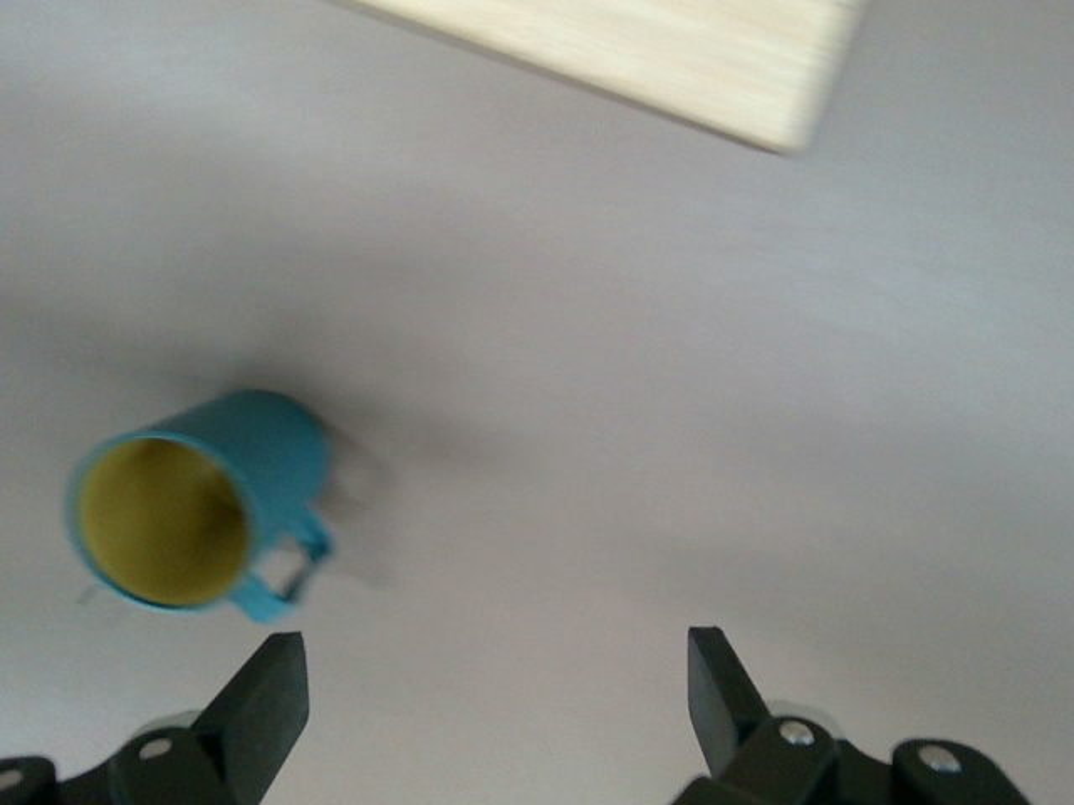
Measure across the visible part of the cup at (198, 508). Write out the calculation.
Actual size ≈ 9.1 cm
Opposite edges: (198, 406), (198, 609)
Size in pixels = 609 - 406 = 203 px
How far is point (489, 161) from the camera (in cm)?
31.7
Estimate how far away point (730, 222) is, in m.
0.326
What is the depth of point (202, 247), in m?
0.330
